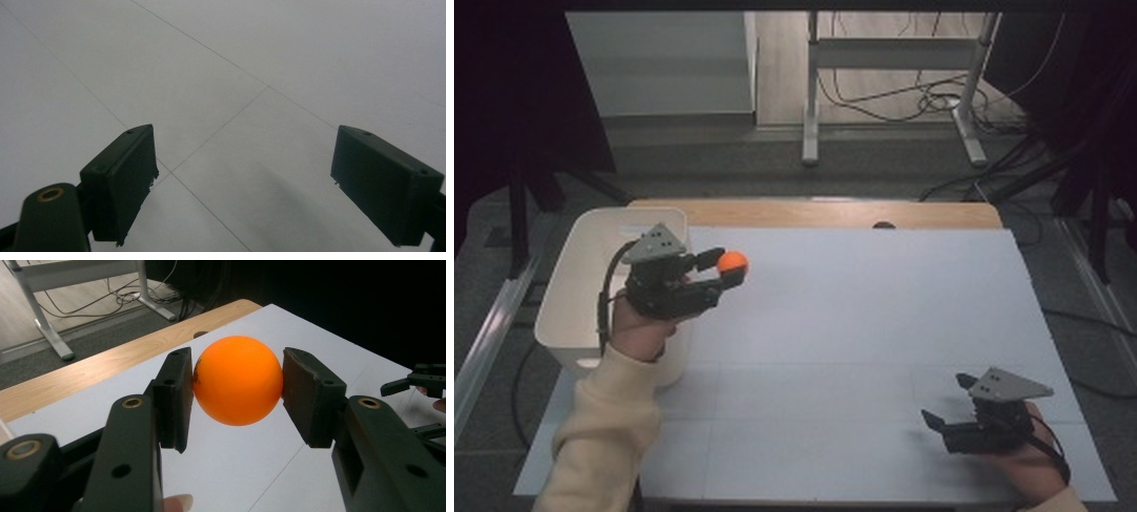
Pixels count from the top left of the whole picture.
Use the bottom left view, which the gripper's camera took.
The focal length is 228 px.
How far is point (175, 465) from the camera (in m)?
0.289
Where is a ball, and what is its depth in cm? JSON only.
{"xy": [238, 380], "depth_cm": 10.3}
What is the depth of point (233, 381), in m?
0.104
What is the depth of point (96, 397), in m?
0.356
